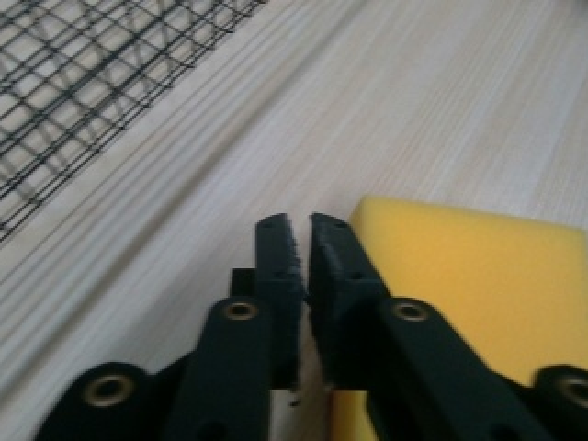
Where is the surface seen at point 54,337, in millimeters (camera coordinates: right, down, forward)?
(-74, 36, 117)

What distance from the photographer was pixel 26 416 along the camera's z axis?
108 mm

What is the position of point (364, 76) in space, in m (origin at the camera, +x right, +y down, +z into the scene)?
(0.031, -0.063, 0.177)

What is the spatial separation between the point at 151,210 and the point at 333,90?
0.091 meters

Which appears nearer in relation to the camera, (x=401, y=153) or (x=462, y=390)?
(x=462, y=390)

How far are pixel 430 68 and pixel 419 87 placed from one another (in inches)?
0.51

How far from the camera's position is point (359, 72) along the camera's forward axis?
17.8cm

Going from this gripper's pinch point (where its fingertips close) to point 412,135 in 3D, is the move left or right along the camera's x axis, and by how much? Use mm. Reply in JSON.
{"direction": "right", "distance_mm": 48}

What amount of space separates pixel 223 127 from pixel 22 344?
3.97 inches

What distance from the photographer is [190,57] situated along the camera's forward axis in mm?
166

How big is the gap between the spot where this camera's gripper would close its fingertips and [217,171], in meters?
0.052

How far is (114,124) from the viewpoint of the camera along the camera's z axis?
147 mm

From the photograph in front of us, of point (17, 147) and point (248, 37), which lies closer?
point (17, 147)

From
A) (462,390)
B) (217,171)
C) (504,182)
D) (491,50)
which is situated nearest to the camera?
(462,390)

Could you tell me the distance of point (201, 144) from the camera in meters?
0.151

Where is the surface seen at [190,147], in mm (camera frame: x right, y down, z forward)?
(-40, -28, 150)

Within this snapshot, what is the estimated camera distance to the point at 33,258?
12.5cm

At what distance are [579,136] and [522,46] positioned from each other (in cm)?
5.2

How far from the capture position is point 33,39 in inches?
6.15

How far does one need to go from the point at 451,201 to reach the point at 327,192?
1.94 inches

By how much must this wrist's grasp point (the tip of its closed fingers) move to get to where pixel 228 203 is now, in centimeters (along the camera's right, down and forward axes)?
(-2.5, -1.4, 3.0)

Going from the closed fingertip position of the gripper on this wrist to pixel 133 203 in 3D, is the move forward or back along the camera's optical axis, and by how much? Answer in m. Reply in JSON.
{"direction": "forward", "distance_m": 0.024}

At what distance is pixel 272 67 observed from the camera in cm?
17.1

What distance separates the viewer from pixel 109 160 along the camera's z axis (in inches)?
5.59

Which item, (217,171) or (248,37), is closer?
(217,171)

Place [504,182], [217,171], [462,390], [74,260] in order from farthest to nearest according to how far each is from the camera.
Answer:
[504,182] > [217,171] > [74,260] > [462,390]

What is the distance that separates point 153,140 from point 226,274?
0.195 feet
